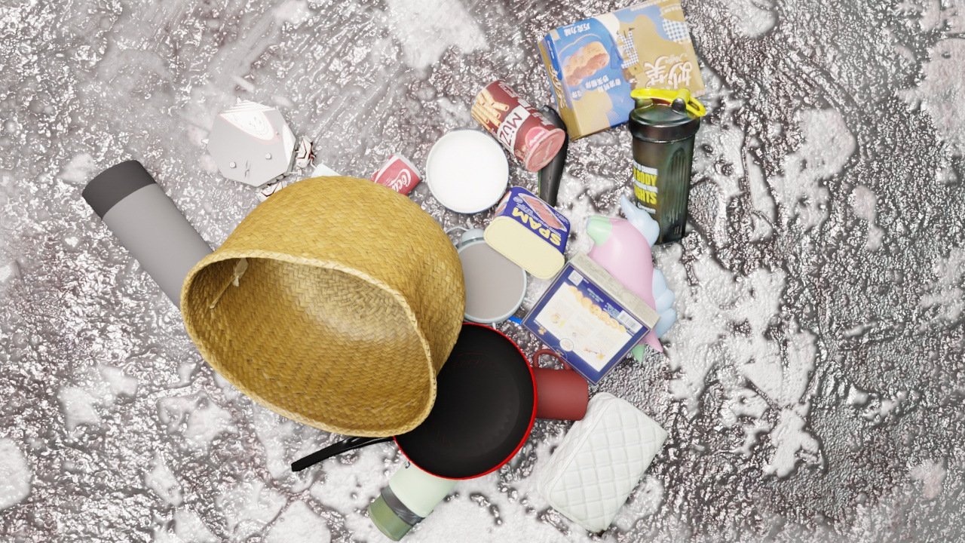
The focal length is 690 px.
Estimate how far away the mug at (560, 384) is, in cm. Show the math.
Edge pixels: (548, 349), (548, 419)
True size ≈ 10.4 cm
Apparent size = 419 − 349 = 70 px
Distance from the camera = focal length × true size / apparent size = 690 × 10.4 / 70 = 102.5 cm
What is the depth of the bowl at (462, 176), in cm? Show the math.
Edge pixels: (467, 129), (467, 214)
True size ≈ 12.1 cm
Apparent size = 214 − 129 = 85 px
Distance from the camera = focal length × true size / apparent size = 690 × 12.1 / 85 = 98.2 cm
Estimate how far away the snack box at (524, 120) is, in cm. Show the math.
Edge pixels: (478, 94), (553, 157)
True size ≈ 13.8 cm
Apparent size = √((553 − 478)² + (157 − 94)²) = 98 px
Distance from the camera = focal length × true size / apparent size = 690 × 13.8 / 98 = 97.2 cm
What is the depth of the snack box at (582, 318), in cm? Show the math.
Edge pixels: (549, 286), (630, 351)
True size ≈ 14.5 cm
Apparent size = √((630 − 549)² + (351 − 286)²) = 104 px
Distance from the camera = focal length × true size / apparent size = 690 × 14.5 / 104 = 96.2 cm
